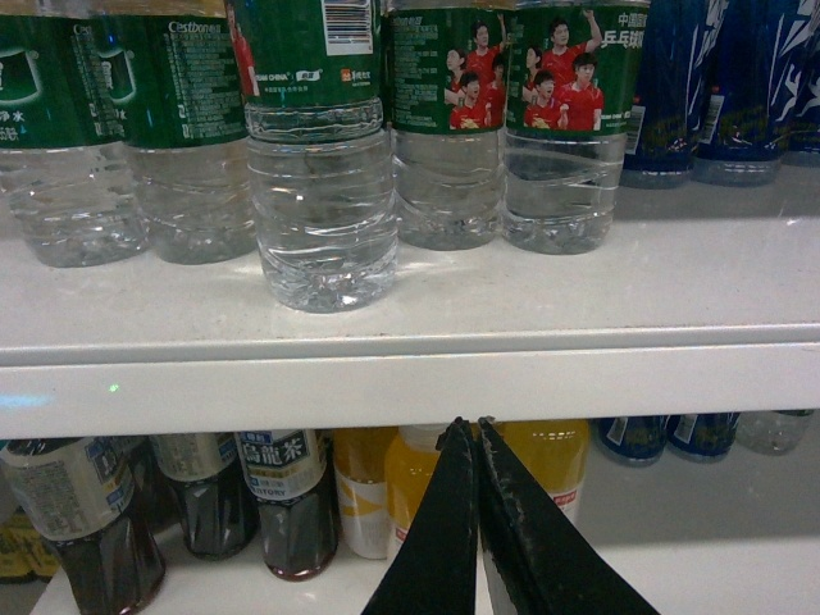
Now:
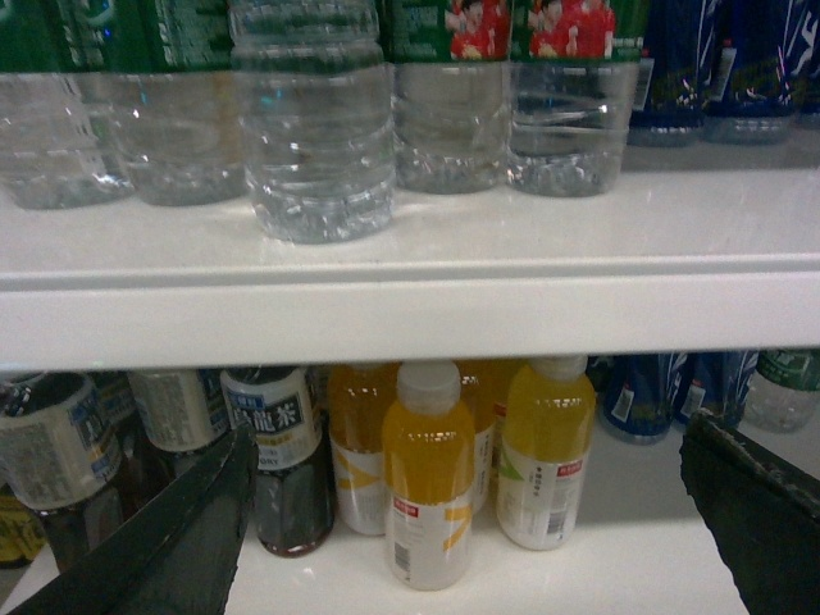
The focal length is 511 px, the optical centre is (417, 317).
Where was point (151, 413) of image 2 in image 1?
[163, 445]
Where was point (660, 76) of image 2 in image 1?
[650, 123]
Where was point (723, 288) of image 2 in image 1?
[701, 358]
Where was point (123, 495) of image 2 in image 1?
[136, 523]
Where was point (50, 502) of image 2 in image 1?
[67, 534]
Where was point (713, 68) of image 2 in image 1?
[701, 115]
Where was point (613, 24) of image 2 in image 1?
[601, 102]
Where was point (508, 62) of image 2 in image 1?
[503, 128]
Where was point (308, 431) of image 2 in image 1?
[313, 463]
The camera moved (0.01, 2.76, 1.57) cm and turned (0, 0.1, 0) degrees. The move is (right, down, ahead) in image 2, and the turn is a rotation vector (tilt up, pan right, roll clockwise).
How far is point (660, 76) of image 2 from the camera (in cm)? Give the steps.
Same point in image 1: (650, 123)
Lens distortion: small
Without the rotation = (650, 123) rotated by (0, -0.1, 0) degrees = (649, 123)
Shift in y = 123 - 76 = 47 px
Pixels from centre = 123 - 317 = -194 px
Depth = (focal length * move down - pixels from centre * move ahead) / shift = (511 * 2.76 - (-194) * 1.57) / 47 = (1410.36 - (-304.58)) / 47 = 1714.94 / 47 = 36.5 cm
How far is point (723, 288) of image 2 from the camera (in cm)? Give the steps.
Same point in image 1: (701, 358)
Lens distortion: small
Without the rotation = (701, 358) rotated by (0, -0.1, 0) degrees = (700, 358)
Shift in y = 358 - 288 = 70 px
Pixels from centre = 358 - 317 = 41 px
Depth = (focal length * move down - pixels from centre * move ahead) / shift = (511 * 2.76 - 41 * 1.57) / 70 = (1410.36 - 64.37) / 70 = 1345.99 / 70 = 19.2 cm
